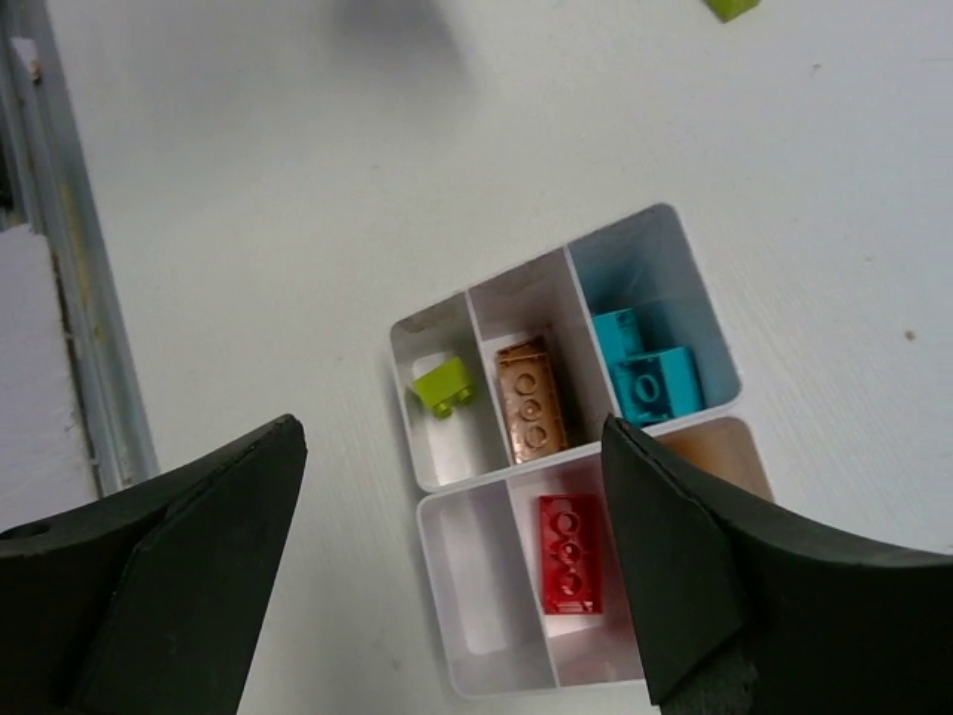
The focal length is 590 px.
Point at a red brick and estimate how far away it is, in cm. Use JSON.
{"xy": [571, 553], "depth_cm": 33.0}
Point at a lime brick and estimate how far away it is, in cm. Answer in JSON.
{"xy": [444, 386], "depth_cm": 34.2}
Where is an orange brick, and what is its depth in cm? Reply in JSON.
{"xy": [530, 393], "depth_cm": 34.9}
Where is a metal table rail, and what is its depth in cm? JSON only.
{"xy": [67, 297], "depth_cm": 41.2}
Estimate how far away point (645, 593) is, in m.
0.112
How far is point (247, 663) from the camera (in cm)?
11.5
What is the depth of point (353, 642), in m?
0.343
